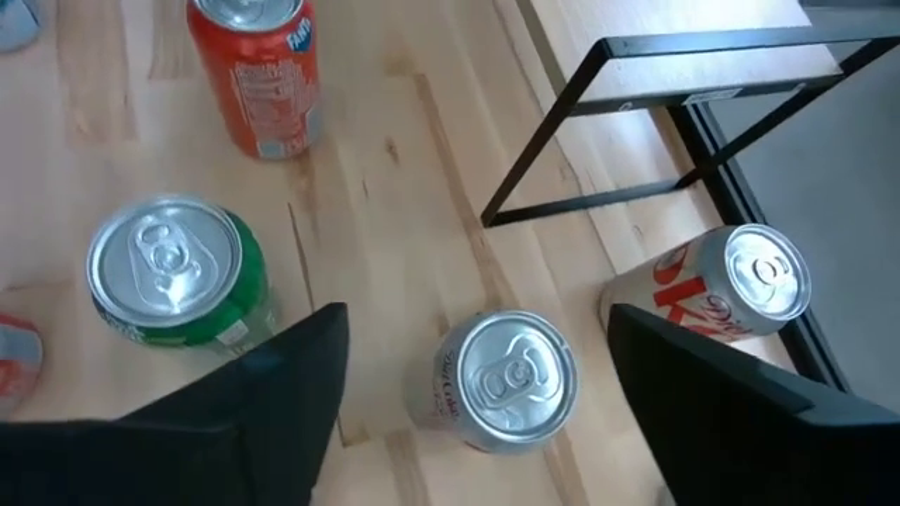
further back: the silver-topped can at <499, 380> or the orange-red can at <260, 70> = the orange-red can
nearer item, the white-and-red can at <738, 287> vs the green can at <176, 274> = the green can
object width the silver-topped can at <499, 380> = 66 mm
